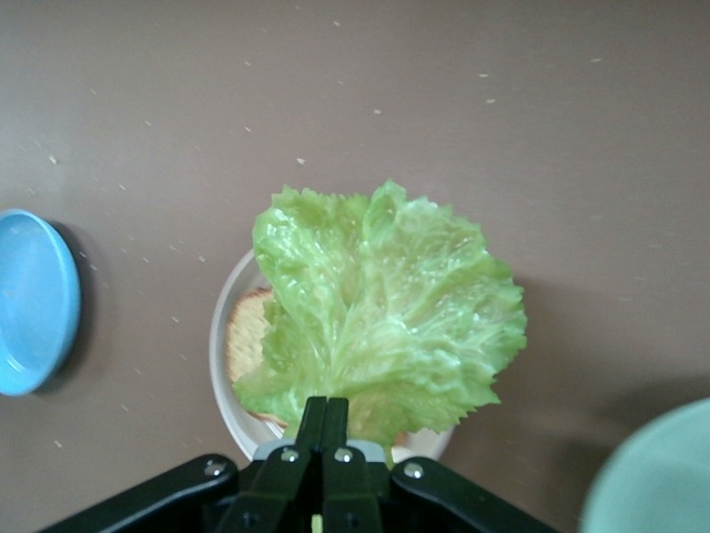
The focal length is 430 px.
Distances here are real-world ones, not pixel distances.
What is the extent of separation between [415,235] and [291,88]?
0.813 feet

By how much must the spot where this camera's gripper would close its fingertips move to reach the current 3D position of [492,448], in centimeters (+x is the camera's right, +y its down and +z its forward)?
(9.7, 5.6, 11.2)

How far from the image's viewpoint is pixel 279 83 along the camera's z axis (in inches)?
14.17

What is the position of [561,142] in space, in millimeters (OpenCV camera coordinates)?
(128, -79, 268)

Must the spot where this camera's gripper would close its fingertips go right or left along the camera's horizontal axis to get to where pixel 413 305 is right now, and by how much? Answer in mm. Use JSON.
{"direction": "right", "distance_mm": 31}

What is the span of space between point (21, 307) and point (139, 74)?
30.1cm

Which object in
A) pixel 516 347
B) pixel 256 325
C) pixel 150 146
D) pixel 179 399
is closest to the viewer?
pixel 516 347

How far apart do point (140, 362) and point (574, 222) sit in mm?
395

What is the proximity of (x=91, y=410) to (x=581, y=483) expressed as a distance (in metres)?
0.45

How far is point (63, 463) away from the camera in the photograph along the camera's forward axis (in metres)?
0.46

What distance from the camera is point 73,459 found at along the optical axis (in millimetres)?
450

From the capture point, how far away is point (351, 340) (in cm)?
15.5

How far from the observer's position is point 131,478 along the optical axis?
1.357ft

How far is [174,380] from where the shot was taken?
1.295 feet

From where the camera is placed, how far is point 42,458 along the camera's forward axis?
1.547ft

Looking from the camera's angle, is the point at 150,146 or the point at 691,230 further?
the point at 150,146

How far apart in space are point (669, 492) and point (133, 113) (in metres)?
0.53

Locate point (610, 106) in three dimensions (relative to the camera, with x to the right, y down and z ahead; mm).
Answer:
(153, -98, 257)

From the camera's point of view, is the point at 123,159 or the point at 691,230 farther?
the point at 123,159

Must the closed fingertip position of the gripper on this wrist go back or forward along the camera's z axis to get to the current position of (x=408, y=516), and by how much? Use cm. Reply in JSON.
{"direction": "back", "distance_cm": 5.8}

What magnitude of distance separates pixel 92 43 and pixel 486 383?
1.764ft

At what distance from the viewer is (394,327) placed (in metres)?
0.16

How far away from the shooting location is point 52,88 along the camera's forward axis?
491 millimetres

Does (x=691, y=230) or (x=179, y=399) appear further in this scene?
(x=179, y=399)

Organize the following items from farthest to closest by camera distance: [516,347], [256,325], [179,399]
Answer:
1. [179,399]
2. [256,325]
3. [516,347]

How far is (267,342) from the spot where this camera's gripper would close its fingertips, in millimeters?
40

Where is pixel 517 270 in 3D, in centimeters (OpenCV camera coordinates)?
(10.3, 0.1, 27.6)
